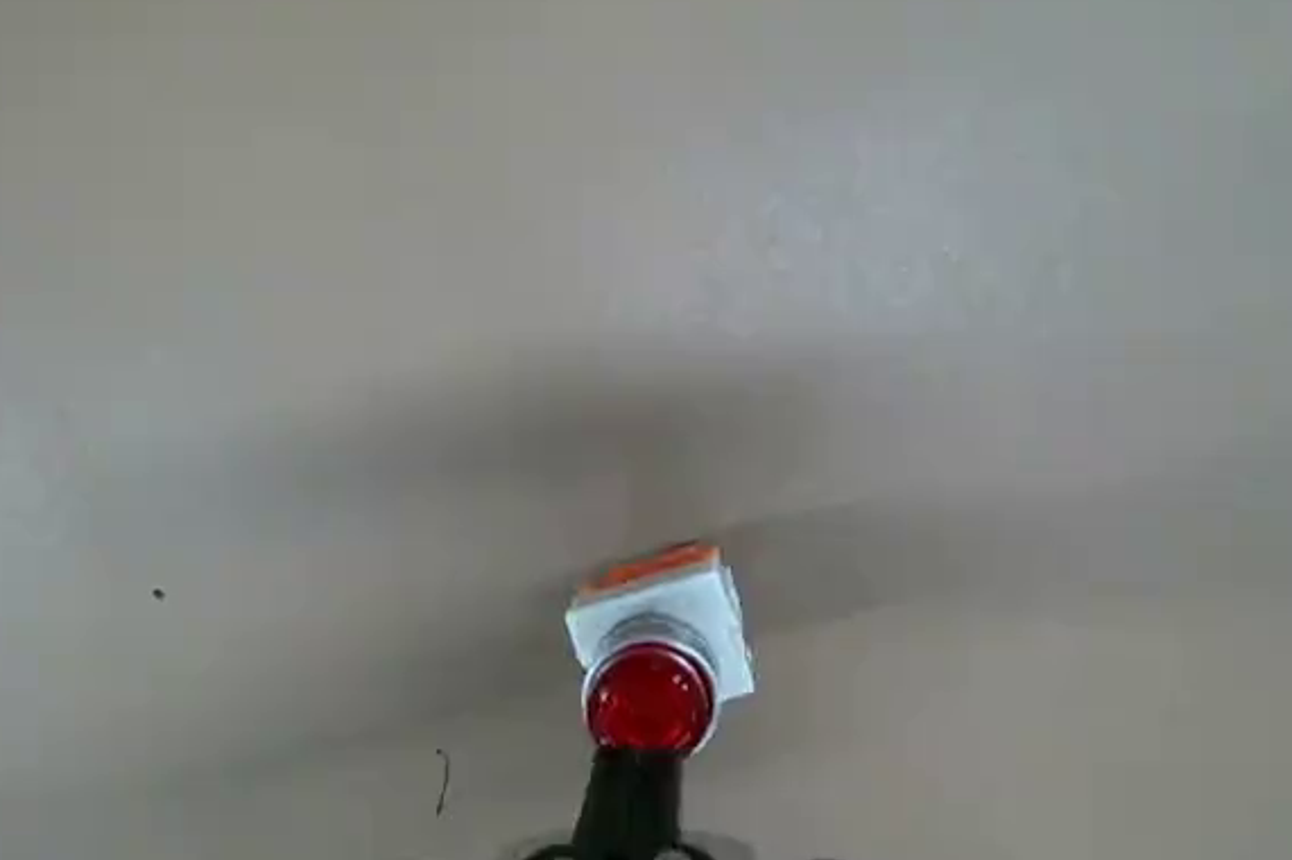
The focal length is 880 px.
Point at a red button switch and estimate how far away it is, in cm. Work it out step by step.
Pixel: (650, 698)
Opposite edges: (589, 694), (713, 701)
Apparent span = sqrt((713 - 589)^2 + (701 - 694)^2) = 124 px
Physical span ≈ 2.4 cm
Depth = focal length * physical span / apparent span = 880 * 2.4 / 124 = 17.0 cm
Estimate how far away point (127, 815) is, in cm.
26.0
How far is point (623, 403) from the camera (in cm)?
23.5
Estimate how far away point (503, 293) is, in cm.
23.2
